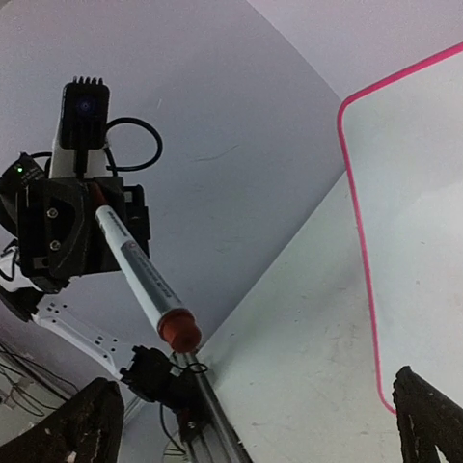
The straight-line distance between the gripper tips and the red cap near column 177, row 328 is 34 mm.
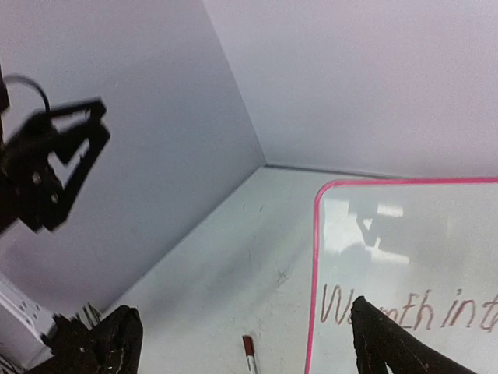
The straight-line distance between the gripper tips and the marker is 392 mm.
